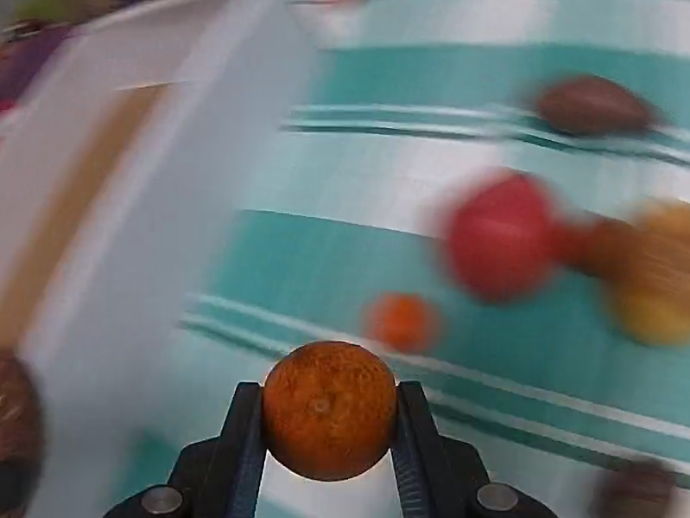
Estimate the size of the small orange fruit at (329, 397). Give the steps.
Physical size ≈ 3.2 cm
Endpoints: (329, 341), (329, 480)
Apparent size = 480 − 341 = 139 px
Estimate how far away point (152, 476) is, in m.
0.318
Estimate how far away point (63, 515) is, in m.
0.301
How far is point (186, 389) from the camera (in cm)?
34.1
